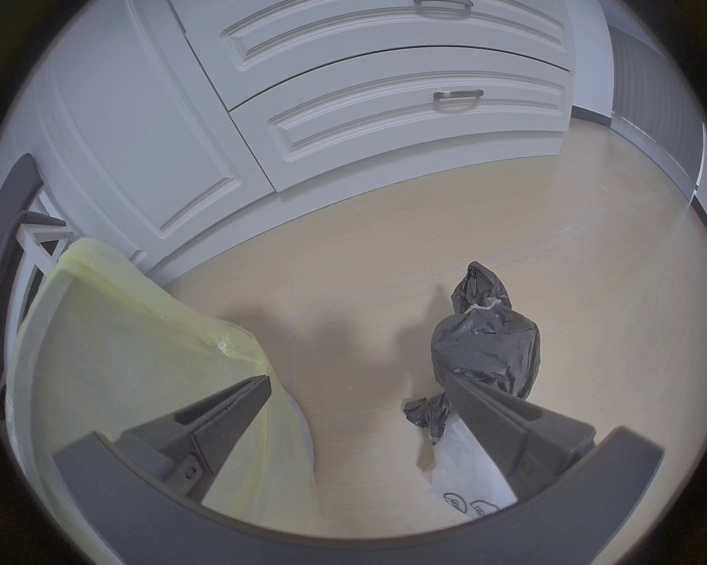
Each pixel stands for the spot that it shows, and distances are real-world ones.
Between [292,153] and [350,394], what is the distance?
394mm

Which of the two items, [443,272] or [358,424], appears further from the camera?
[443,272]

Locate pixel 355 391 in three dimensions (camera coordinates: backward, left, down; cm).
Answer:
(-19.6, -0.2, 12.1)

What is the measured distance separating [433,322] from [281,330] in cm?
21.1

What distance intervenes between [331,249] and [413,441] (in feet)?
0.98

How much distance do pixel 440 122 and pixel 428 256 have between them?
27.7 centimetres

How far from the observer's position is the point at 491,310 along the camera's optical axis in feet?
0.37

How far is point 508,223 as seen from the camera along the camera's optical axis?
24.9 centimetres

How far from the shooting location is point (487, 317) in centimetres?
10.7

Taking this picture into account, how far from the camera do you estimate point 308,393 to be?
20.9cm

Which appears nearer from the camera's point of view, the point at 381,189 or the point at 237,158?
the point at 237,158

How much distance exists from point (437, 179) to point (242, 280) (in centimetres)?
47.0

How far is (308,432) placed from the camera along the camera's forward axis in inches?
7.18

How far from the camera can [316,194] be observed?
0.39 m

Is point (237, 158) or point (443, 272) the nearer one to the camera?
point (443, 272)

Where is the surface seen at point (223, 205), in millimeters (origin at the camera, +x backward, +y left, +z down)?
(-350, 283, -168)

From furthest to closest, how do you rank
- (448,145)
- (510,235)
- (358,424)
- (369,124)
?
(448,145)
(369,124)
(510,235)
(358,424)

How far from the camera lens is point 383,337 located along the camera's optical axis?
22.2 centimetres

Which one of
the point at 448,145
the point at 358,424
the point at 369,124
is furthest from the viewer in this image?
the point at 448,145

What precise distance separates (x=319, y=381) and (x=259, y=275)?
0.24m

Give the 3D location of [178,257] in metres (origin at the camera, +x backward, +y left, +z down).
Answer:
(-0.432, 0.512, -0.074)

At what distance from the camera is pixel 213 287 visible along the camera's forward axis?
0.39 metres

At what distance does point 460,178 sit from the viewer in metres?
0.34
